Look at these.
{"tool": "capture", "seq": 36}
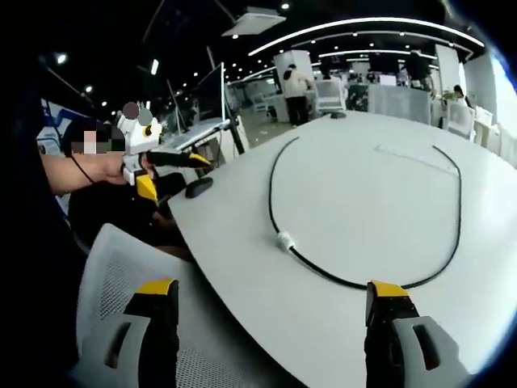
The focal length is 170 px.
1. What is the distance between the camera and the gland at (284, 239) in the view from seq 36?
262 millimeters.
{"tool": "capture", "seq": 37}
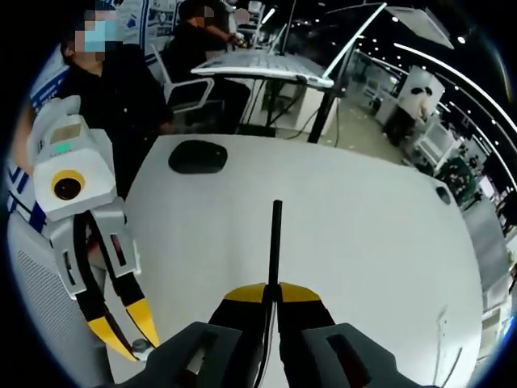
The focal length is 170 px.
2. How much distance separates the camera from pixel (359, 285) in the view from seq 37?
192 millimeters.
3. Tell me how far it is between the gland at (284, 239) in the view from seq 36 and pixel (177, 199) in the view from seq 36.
413 millimeters.
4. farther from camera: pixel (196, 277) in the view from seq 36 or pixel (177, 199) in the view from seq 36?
Pixel (177, 199) in the view from seq 36.
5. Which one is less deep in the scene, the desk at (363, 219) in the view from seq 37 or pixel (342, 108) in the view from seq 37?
The desk at (363, 219) in the view from seq 37.
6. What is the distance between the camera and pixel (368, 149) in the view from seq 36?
470 millimeters.
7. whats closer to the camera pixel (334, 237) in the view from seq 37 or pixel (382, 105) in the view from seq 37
Pixel (334, 237) in the view from seq 37.
